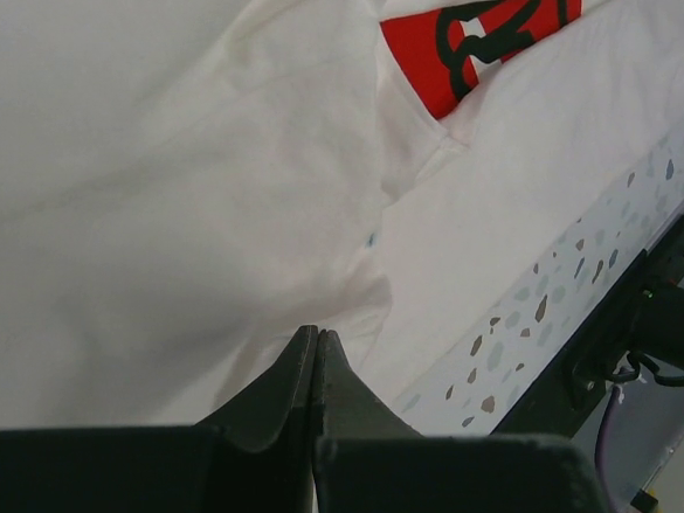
depth of the spot at (174, 222)
=> Approx. 0.13 m
depth of the spot at (359, 25)
=> Approx. 0.13 m
depth of the spot at (581, 132)
=> Approx. 0.27 m
depth of the spot at (29, 163)
=> Approx. 0.10 m
depth of the spot at (557, 94)
=> Approx. 0.24 m
depth of the spot at (190, 138)
=> Approx. 0.12 m
Range to the spot at (587, 116)?
=> Approx. 0.26 m
What distance is there between the spot at (190, 138) and the spot at (557, 94)?
=> Approx. 0.20 m
